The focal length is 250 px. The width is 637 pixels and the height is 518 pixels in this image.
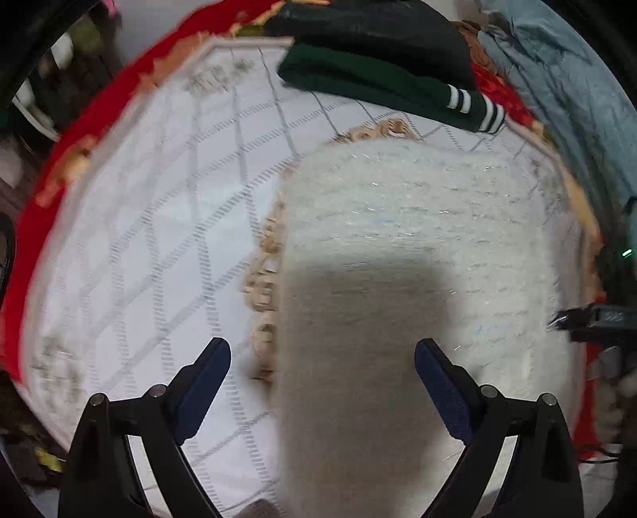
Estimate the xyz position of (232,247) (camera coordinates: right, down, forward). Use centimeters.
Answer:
(-7.4, -1.6, 19.8)

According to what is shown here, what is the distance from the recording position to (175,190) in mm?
202

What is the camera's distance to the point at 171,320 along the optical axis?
177mm

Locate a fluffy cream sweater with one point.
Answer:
(418, 255)

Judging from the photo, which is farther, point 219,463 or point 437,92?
point 437,92

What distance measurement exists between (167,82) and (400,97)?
38.0 centimetres

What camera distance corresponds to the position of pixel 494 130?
10.20 inches

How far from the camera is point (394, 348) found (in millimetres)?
132

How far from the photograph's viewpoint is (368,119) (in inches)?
9.35

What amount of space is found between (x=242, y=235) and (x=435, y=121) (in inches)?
10.90

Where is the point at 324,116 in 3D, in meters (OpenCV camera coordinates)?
(0.006, -0.166, 0.233)

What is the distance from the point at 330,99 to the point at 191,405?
0.314 m

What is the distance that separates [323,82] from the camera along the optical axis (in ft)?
0.788

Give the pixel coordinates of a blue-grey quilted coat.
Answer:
(569, 80)

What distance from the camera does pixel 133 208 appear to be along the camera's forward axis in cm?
19.8

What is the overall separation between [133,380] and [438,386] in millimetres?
237

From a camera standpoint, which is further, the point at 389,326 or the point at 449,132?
the point at 449,132

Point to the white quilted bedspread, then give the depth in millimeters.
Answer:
(151, 247), 192 millimeters

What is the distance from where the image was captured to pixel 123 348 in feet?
0.535
